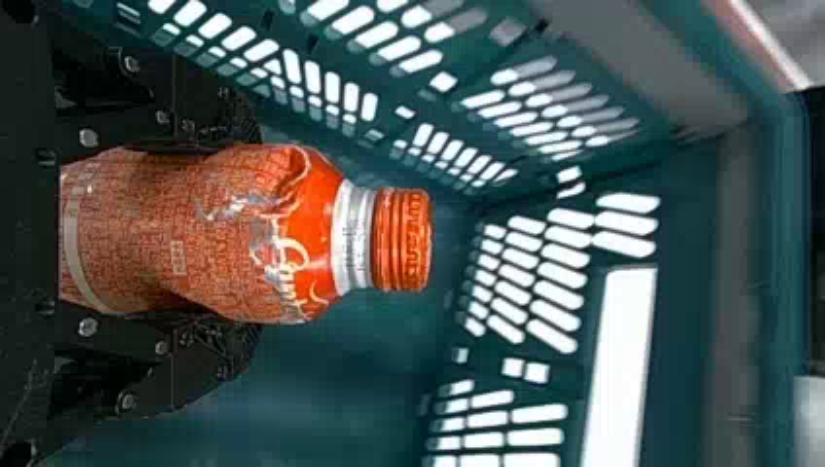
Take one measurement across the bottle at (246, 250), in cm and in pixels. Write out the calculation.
Real size ≈ 6.1 cm
Endpoints: (246, 144), (246, 322)
Apparent size = 322 − 144 = 178 px
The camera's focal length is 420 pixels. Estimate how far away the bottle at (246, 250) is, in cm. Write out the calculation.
Depth = focal length × real size / apparent size = 420 × 6.1 / 178 = 14.4 cm
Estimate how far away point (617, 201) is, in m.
0.264
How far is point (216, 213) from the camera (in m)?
0.133
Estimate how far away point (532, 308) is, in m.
0.298
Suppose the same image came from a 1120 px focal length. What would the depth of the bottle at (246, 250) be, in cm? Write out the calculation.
Depth = focal length × real size / apparent size = 1120 × 6.1 / 178 = 38.4 cm
